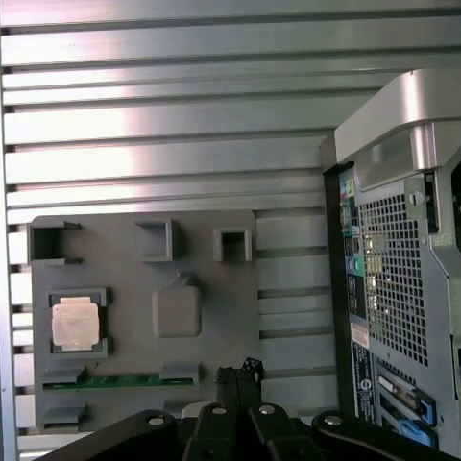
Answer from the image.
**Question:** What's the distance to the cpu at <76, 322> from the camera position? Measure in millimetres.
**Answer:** ~351 millimetres.

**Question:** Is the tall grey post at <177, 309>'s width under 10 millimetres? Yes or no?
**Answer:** No.

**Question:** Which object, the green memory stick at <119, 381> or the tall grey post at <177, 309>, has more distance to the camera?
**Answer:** The green memory stick.

